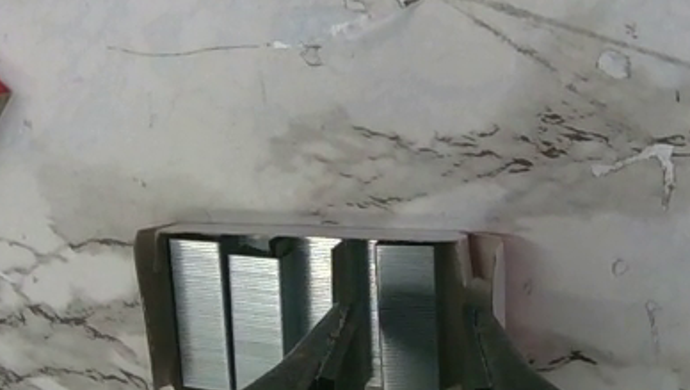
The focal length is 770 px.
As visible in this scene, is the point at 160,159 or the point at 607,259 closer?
the point at 607,259

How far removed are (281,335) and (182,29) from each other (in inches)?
2.66

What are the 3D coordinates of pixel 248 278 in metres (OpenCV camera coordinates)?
(-0.020, 0.018, 0.165)

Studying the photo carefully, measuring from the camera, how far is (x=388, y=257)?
0.151 metres

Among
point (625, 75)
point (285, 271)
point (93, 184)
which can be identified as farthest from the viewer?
point (93, 184)

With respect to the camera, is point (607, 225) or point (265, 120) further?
point (265, 120)

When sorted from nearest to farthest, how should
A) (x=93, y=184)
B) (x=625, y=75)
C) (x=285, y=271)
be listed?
(x=625, y=75), (x=285, y=271), (x=93, y=184)

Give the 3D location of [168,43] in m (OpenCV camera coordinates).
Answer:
(-0.037, -0.032, 0.171)

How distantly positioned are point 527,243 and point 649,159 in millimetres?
29

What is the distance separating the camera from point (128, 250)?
0.186 meters

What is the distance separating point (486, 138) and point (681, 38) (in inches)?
1.60

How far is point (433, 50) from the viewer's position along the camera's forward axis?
151 mm

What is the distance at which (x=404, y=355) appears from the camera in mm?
154

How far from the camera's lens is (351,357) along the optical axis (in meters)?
0.122

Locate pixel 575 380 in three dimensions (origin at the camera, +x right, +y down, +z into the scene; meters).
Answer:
(0.048, 0.039, 0.155)

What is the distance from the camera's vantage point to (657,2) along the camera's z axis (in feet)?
0.441

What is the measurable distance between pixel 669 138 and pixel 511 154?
0.030m

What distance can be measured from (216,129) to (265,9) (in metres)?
0.028

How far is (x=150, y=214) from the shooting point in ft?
0.598

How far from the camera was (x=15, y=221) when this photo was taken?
0.643 ft

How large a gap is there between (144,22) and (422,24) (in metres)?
0.061

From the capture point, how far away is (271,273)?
0.161 metres

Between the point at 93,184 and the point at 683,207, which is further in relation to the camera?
the point at 93,184
